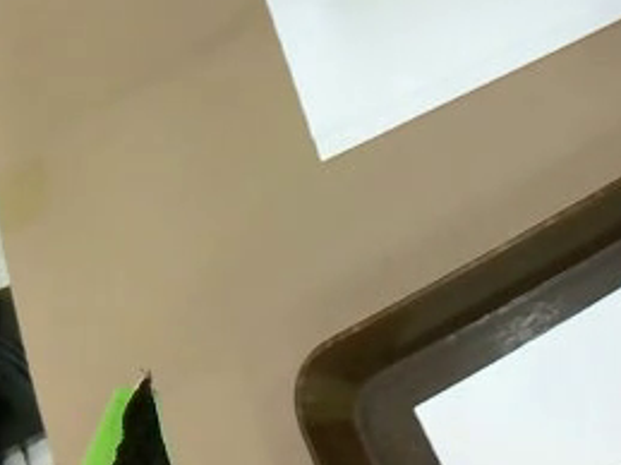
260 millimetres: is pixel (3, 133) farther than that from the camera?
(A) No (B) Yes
B
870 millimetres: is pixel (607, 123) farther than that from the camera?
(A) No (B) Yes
A
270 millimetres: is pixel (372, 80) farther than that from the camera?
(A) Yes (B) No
A
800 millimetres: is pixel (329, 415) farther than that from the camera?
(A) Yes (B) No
B
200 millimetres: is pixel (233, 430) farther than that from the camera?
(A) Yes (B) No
A
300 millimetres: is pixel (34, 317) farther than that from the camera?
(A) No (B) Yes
B
